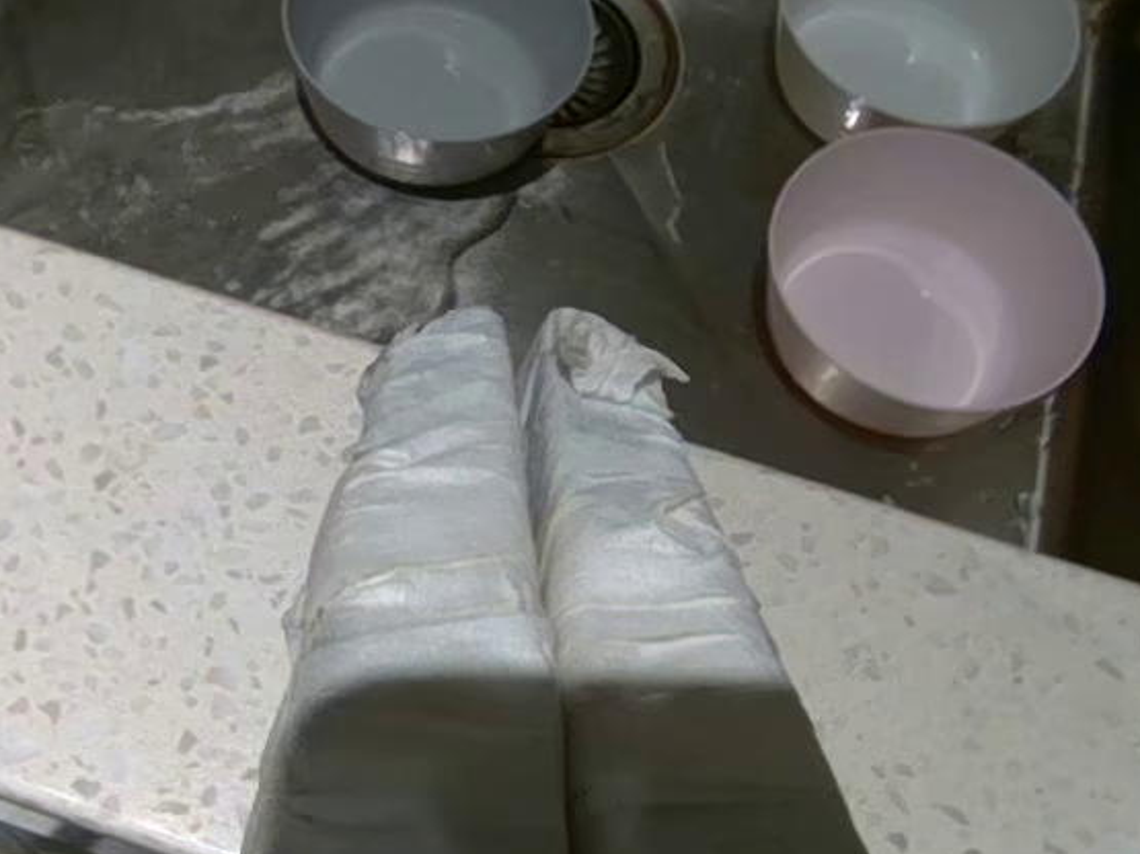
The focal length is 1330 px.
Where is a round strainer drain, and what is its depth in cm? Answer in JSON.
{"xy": [611, 111], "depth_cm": 55.3}
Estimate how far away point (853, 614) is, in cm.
22.6
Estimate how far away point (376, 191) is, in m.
0.529
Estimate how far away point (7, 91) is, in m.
0.538
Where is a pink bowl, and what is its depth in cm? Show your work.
Pixel: (939, 286)
Edges: (769, 283), (1104, 283)
Size in the image = 1104 - 769 = 335 px
Real size ~ 11.7 cm
Distance = focal length * real size / size in the image = 1330 * 11.7 / 335 = 46.5 cm
